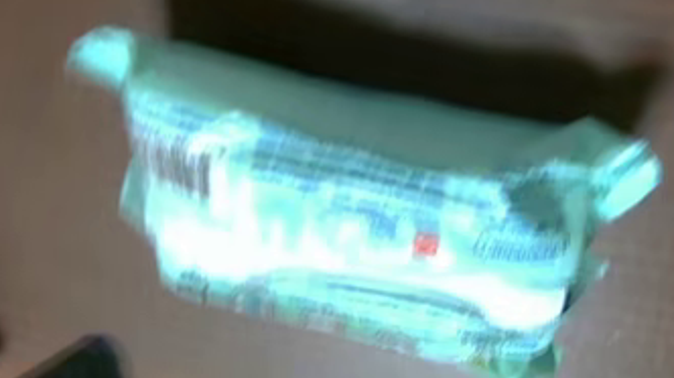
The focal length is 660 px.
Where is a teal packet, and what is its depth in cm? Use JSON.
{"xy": [376, 216], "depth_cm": 13.7}
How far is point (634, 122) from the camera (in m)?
0.15
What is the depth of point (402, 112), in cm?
14.7
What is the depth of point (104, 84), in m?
0.17
